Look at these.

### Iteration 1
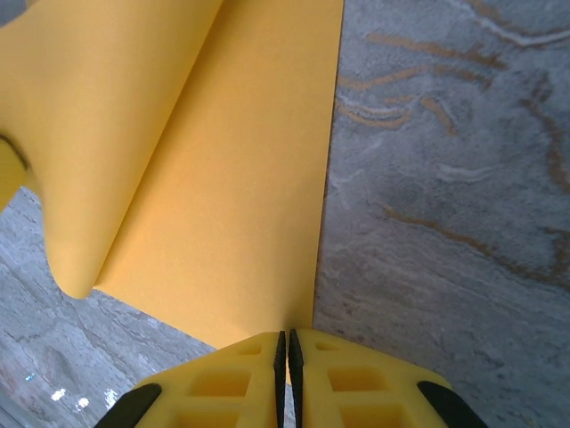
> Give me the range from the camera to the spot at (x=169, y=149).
Approximately 9.1 cm
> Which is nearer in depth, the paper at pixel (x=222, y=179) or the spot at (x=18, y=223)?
The paper at pixel (x=222, y=179)

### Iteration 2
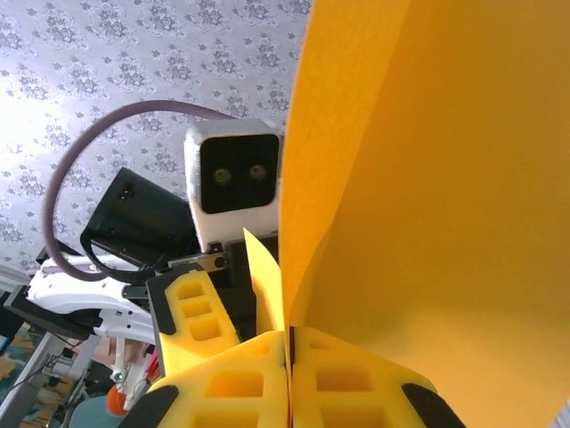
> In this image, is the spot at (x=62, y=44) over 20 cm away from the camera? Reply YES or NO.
YES
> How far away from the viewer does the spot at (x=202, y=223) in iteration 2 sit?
Approximately 18.3 cm
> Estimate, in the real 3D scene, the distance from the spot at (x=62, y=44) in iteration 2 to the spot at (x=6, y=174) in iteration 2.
Approximately 20.4 cm

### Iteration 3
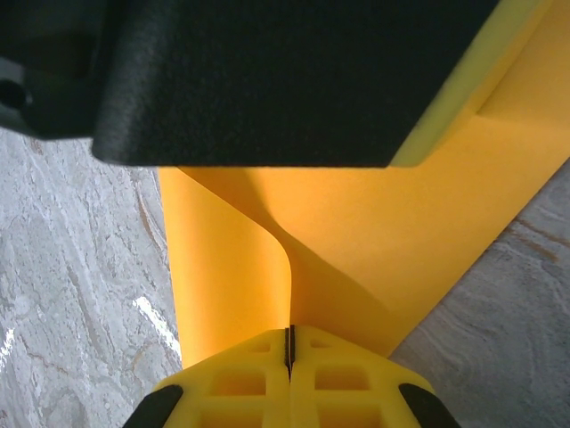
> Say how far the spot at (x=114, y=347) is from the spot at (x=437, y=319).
Approximately 12.5 cm
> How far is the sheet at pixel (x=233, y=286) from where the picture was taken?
Approximately 10.2 cm

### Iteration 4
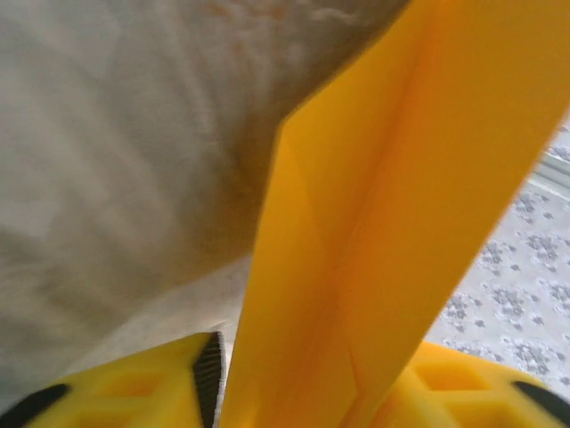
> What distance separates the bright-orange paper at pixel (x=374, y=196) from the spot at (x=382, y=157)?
Approximately 0.9 cm
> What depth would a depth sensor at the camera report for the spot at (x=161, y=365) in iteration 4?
Approximately 7.2 cm
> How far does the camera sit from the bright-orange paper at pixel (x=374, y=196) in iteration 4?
Approximately 8.2 cm

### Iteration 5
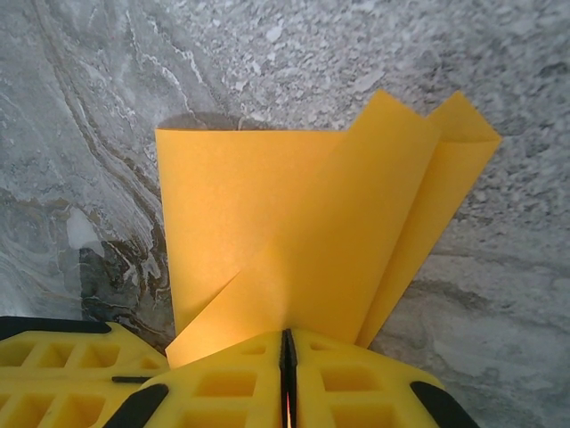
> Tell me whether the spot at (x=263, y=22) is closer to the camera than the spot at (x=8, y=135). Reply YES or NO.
YES

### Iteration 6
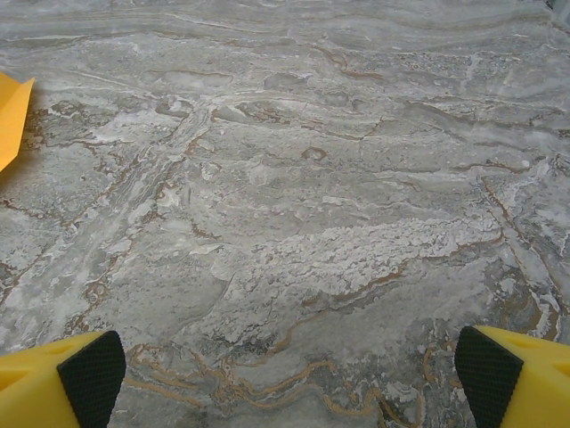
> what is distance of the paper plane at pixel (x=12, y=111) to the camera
Approximately 23.1 cm
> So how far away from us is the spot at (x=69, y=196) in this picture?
Approximately 19.4 cm
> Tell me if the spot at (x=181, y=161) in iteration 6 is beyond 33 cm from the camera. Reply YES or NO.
NO
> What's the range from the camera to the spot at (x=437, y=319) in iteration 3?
Approximately 7.9 cm
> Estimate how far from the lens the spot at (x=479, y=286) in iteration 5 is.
Approximately 6.7 cm
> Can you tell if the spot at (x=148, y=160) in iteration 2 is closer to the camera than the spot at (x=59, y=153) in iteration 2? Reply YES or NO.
NO
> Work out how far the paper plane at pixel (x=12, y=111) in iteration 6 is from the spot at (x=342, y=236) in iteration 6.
Approximately 23.3 cm
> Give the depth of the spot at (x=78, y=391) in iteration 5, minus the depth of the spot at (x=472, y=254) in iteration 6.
-7.2 cm
